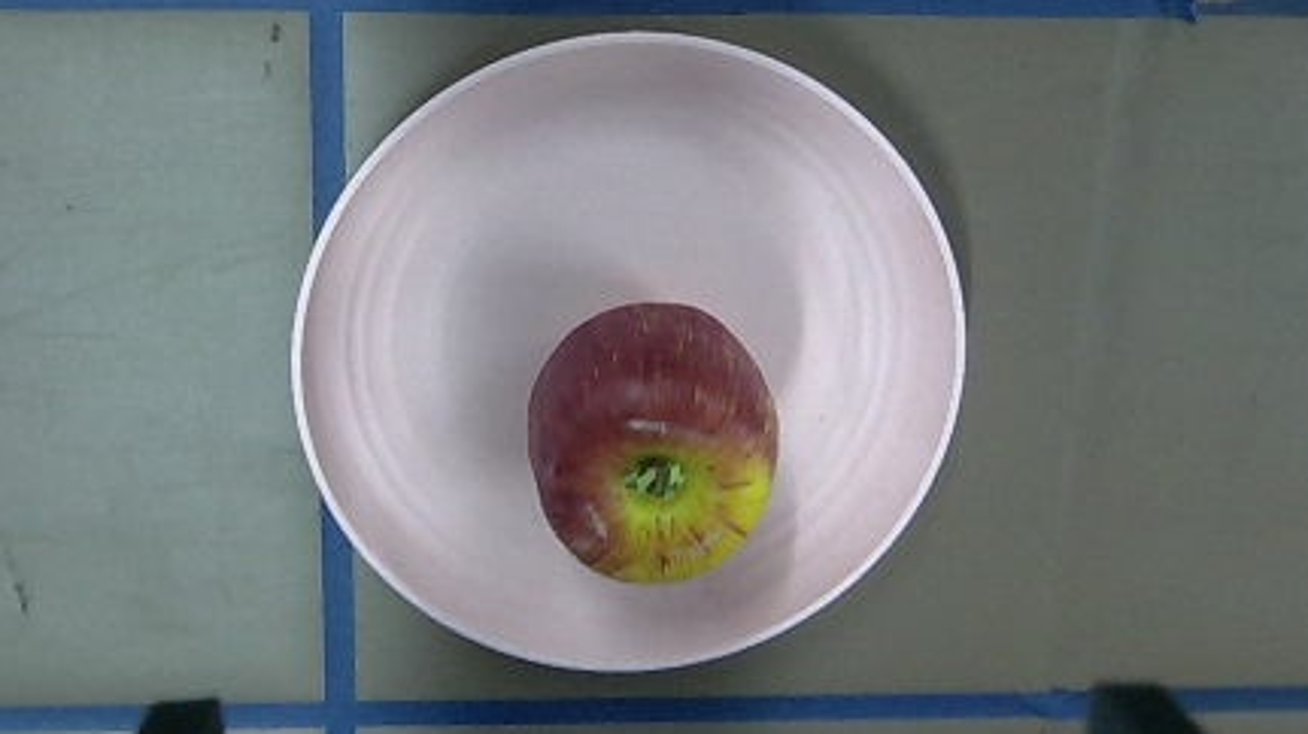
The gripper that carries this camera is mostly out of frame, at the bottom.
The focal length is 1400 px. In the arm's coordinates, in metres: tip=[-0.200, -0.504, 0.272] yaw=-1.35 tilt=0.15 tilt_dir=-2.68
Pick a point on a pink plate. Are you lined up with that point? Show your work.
Pink plate: pixel (599, 171)
Going straight down, the gripper lands at: (546, 189)
Gap right in the picture: about 0.017 m
Gap up in the picture: about 0.005 m
Picture right, in the arm's axes = (cos(yaw), sin(yaw)) = (cos(-1.35), sin(-1.35)) = (0.219, -0.976)
Picture up, in the arm's axes = (-sin(yaw), cos(yaw)) = (0.976, 0.219)
Move = gap right * picture right + gap up * picture up = 0.017 * (0.219, -0.976) + 0.005 * (0.976, 0.219) = (0.009, -0.015) m
New position = tip + move = (-0.200, -0.504) + (0.009, -0.015) = (-0.191, -0.519) m
Length of the move = sqrt(0.009^2 + (-0.015)^2) = 0.017 m
Lined up (within 0.02 m)? 0.017 < 0.02, so yes
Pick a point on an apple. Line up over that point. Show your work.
Apple: pixel (654, 414)
Going straight down, the gripper lands at: (546, 189)
Gap right in the picture: about 0.025 m
Gap up in the picture: about -0.047 m
Picture right, in the arm's axes = (cos(yaw), sin(yaw)) = (cos(-1.35), sin(-1.35)) = (0.219, -0.976)
Picture up, in the arm's axes = (-sin(yaw), cos(yaw)) = (0.976, 0.219)
Move = gap right * picture right + gap up * picture up = 0.025 * (0.219, -0.976) + (-0.047) * (0.976, 0.219) = (-0.040, -0.035) m
New position = tip + move = (-0.200, -0.504) + (-0.040, -0.035) = (-0.240, -0.539) m
Length of the move = sqrt((-0.040)^2 + (-0.035)^2) = 0.053 m
Lined up before moving (within 0.02 m)? 0.053 >= 0.02, so no
